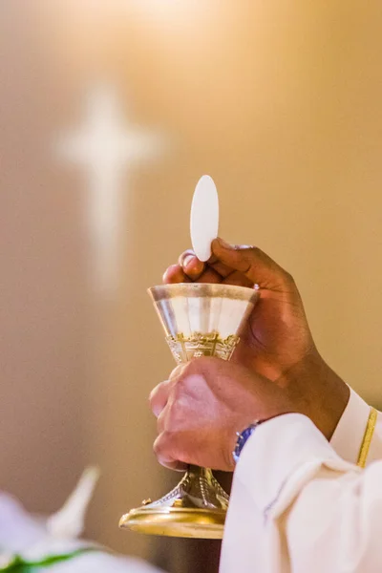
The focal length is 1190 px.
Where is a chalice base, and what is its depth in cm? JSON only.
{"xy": [183, 509], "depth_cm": 95.0}
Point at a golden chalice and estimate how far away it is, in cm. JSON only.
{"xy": [188, 342], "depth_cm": 100.4}
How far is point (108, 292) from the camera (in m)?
1.344
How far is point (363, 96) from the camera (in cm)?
145.6
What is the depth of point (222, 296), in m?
0.989
